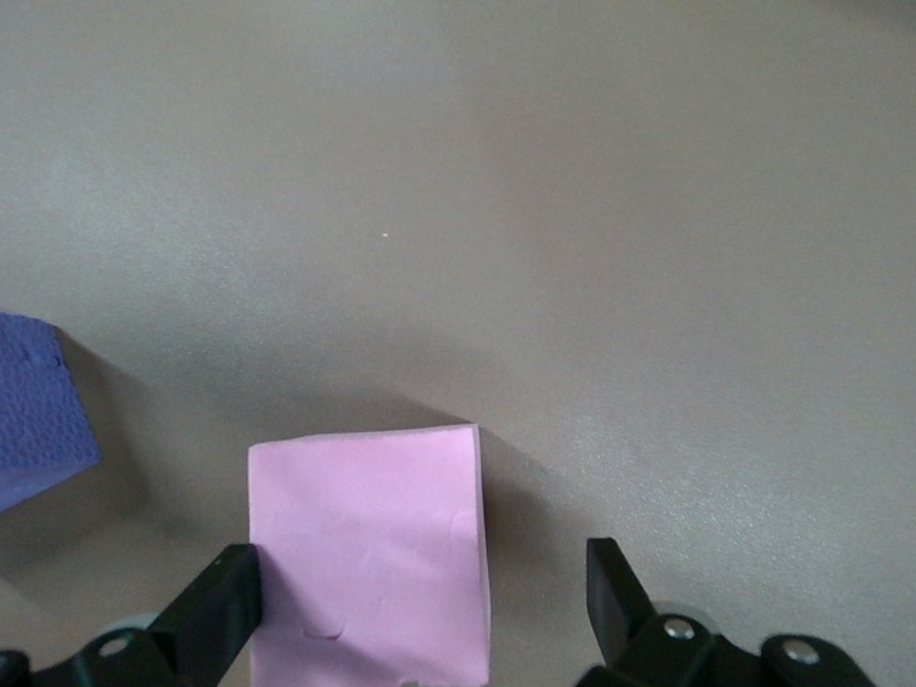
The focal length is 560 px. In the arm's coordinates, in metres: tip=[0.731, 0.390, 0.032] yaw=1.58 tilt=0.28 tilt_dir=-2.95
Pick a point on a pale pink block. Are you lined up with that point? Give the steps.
Pale pink block: at (367, 521)
Where the gripper would land: (425, 547)
Error right in the image ≈ -0.011 m
Error up in the image ≈ 0.012 m
Image right, in the arm's axes = (cos(yaw), sin(yaw)) = (cos(1.58), sin(1.58)) = (-0.009, 1.000)
Image up, in the arm's axes = (-sin(yaw), cos(yaw)) = (-1.000, -0.009)
Move = error right × image right + error up × image up = -0.011 × (-0.009, 1.000) + 0.012 × (-1.000, -0.009) = (-0.012, -0.011) m
Goal = tip + move = (0.731, 0.390) + (-0.012, -0.011) = (0.719, 0.379) m
Length of the move = √((-0.012)² + (-0.011)²) = 0.016 m
Lined up (within 0.02 m)? 0.016 < 0.02, so yes
